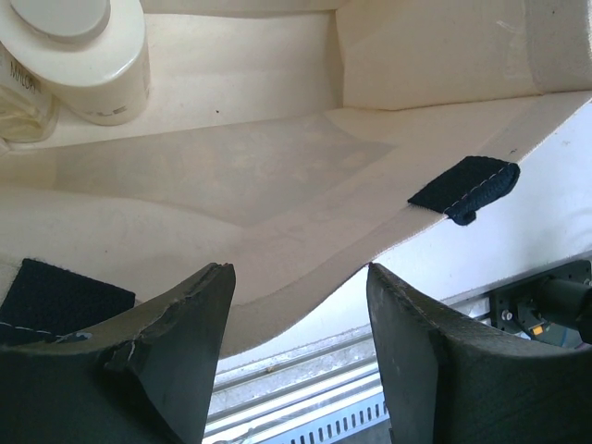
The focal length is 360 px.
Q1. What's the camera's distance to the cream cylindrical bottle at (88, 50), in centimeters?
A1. 17.7 cm

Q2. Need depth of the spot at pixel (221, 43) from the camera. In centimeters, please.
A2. 32.6 cm

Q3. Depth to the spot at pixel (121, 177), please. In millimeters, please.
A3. 269 mm

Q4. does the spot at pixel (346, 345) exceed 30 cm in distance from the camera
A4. Yes

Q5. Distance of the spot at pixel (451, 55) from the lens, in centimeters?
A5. 23.0 cm

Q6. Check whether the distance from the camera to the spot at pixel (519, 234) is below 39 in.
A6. Yes

